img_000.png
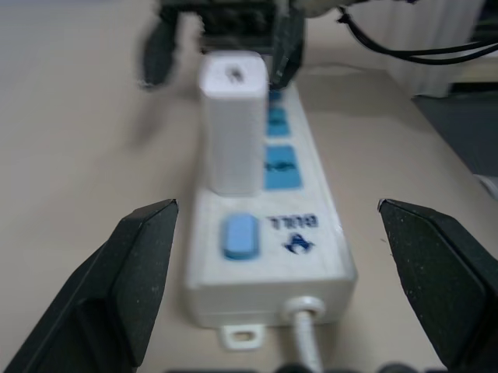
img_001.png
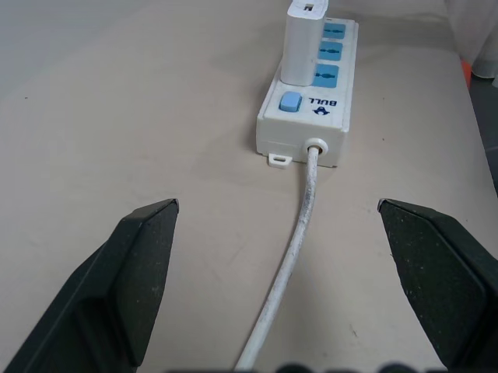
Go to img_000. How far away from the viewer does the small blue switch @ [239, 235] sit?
I'd say 112mm.

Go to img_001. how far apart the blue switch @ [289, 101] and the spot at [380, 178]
Roughly 77mm in a straight line.

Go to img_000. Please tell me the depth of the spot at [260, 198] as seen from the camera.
It's 130mm away.

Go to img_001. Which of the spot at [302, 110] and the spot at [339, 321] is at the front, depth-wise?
Pretty sure it's the spot at [339, 321].

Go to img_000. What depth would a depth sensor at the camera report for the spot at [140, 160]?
Depth: 206mm.

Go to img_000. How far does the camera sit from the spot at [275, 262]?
Roughly 108mm.

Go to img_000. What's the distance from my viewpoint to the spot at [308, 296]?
Maybe 109mm.

